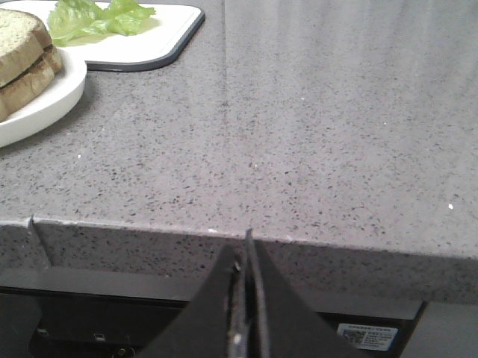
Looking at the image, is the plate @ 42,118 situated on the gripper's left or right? left
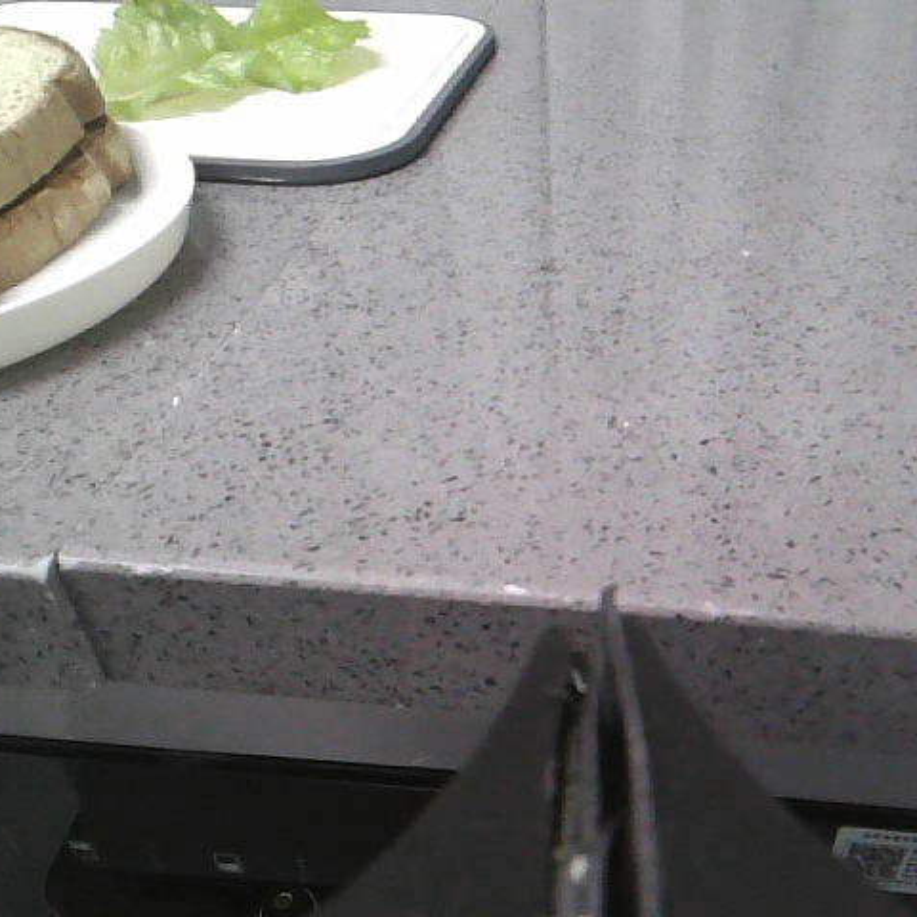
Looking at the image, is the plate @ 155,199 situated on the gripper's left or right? left
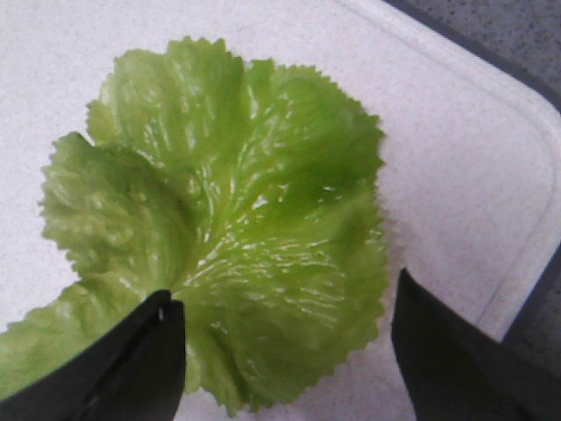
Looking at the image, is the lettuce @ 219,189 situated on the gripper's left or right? left
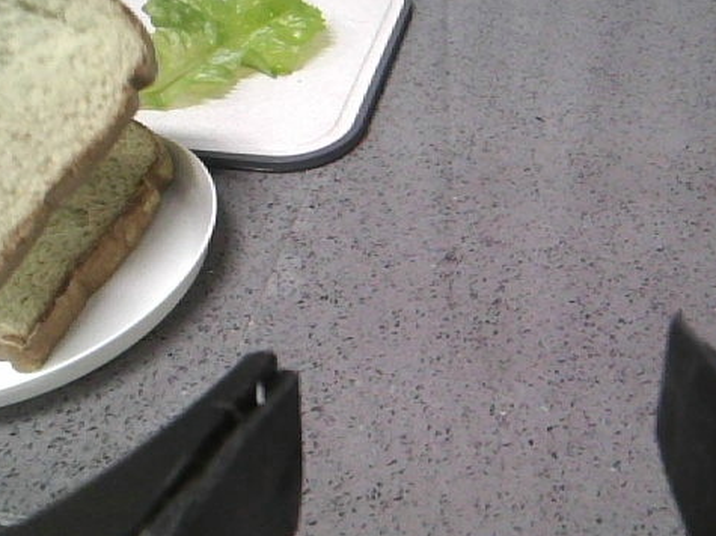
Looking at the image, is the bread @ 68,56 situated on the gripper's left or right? left
